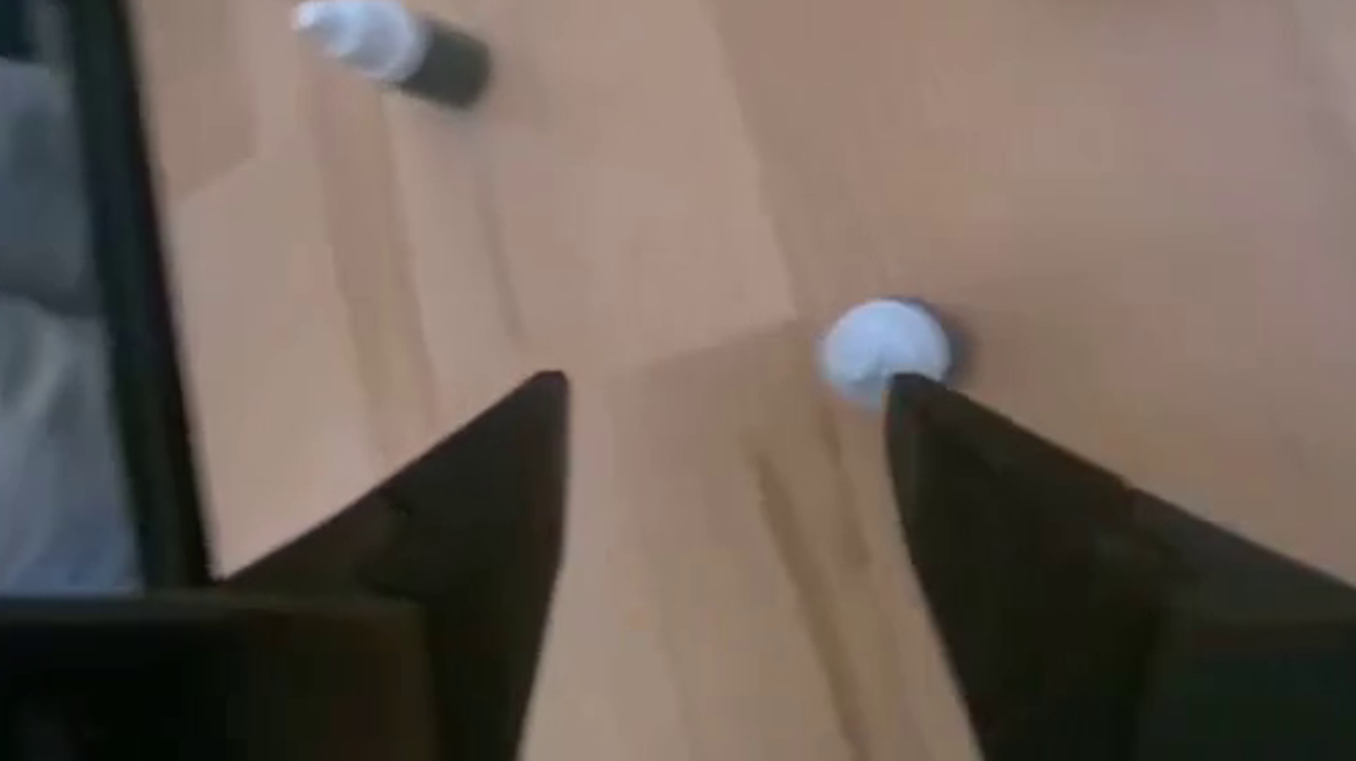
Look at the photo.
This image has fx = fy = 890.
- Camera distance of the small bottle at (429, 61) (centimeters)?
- Roughly 20.2 centimeters.
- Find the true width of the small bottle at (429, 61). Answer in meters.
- Roughly 0.016 meters.
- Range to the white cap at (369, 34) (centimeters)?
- Roughly 18.6 centimeters.
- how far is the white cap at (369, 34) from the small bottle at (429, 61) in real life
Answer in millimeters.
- Roughly 18 millimeters.
